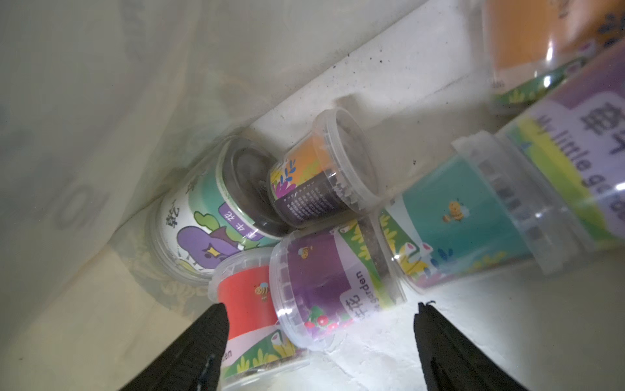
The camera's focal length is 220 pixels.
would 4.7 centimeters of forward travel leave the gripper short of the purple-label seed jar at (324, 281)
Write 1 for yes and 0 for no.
0
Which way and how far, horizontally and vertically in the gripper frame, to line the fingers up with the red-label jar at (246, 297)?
left by 4.2 centimeters, then down by 2.0 centimeters
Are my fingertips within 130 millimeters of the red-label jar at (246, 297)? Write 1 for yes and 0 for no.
1
